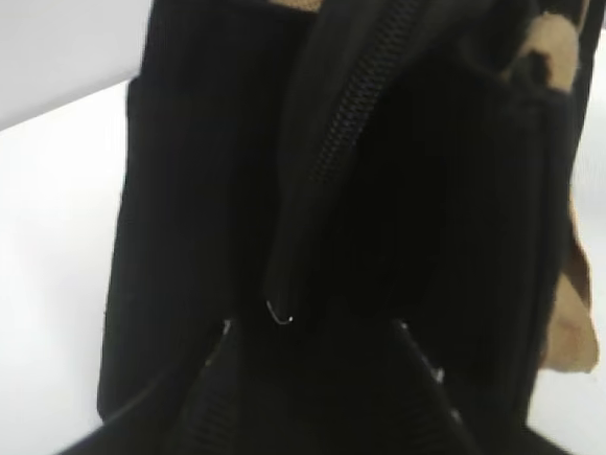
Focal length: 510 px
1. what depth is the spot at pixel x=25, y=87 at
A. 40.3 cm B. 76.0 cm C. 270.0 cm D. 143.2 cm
A.
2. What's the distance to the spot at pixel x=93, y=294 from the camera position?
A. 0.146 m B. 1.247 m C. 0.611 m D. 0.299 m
D.
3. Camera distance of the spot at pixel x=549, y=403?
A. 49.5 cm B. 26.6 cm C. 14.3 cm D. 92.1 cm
B.
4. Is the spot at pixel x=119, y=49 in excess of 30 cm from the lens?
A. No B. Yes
B.
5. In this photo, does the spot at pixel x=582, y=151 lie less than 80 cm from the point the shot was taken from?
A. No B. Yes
B.
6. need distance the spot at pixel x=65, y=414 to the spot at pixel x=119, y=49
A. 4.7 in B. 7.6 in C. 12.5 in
C.
